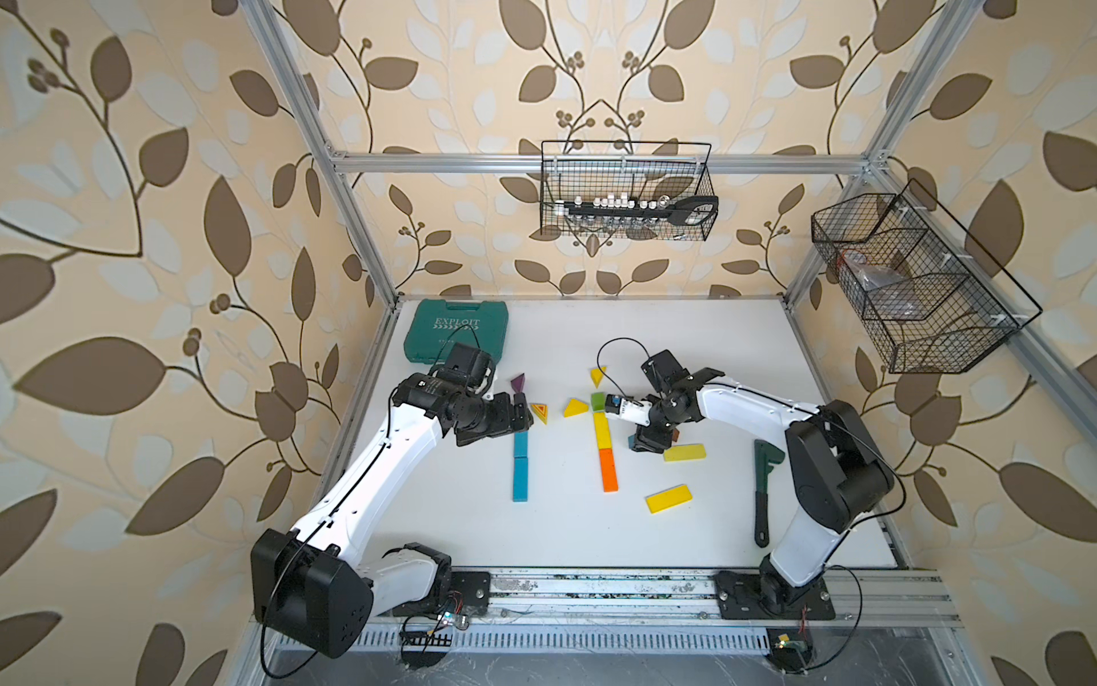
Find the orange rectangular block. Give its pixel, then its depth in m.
(608, 464), 0.905 m
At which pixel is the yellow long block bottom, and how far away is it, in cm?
(661, 501), 86.1 cm
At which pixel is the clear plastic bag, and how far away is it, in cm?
(869, 276), 74.1 cm
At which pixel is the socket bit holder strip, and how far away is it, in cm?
(677, 211), 84.2 cm
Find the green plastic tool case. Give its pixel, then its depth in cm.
(436, 328), 109.6 cm
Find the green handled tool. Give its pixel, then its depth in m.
(765, 457), 0.904 m
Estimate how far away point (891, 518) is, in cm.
88.2
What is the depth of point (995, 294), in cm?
65.5
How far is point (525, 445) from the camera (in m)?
0.94
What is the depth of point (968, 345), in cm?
77.5
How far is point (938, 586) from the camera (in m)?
0.77
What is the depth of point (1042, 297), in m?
0.60
